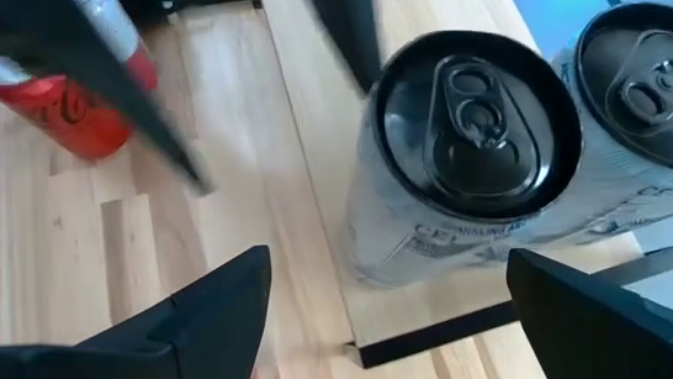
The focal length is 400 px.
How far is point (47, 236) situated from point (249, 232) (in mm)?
185

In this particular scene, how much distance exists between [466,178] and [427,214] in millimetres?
13

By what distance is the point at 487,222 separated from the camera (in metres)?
0.090

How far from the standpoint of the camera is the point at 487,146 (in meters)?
0.096

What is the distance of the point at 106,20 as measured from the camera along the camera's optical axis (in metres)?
0.348

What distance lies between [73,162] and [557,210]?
43.9cm

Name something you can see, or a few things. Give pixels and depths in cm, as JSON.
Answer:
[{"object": "shelf", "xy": [311, 157], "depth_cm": 26.3}]

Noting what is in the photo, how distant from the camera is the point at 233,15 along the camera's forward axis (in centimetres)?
48.3

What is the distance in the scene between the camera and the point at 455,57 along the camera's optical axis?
0.104 m

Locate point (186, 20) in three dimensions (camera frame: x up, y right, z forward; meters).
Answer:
(0.197, -0.174, 0.477)

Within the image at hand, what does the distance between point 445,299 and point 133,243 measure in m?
0.297

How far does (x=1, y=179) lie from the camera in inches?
15.83

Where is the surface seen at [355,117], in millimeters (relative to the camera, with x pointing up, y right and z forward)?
(49, 13, 273)

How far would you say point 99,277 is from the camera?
0.374 meters

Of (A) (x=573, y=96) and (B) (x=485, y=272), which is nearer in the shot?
(A) (x=573, y=96)

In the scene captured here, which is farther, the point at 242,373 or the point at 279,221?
the point at 279,221

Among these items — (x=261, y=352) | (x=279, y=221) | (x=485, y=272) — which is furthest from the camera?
(x=279, y=221)

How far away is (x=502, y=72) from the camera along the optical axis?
10.4cm
